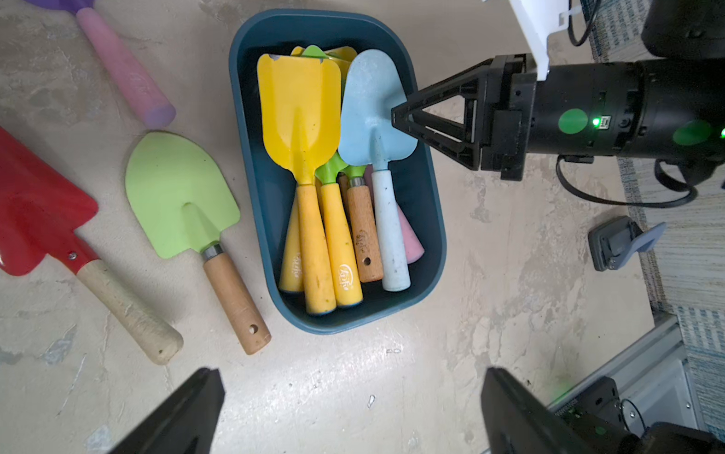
**What's the camera depth reading for point (235, 453)?**
0.270 m

**What's the camera depth reading for point (370, 252)?**
0.268 m

**What's the camera depth reading for point (280, 3)?**
0.296 m

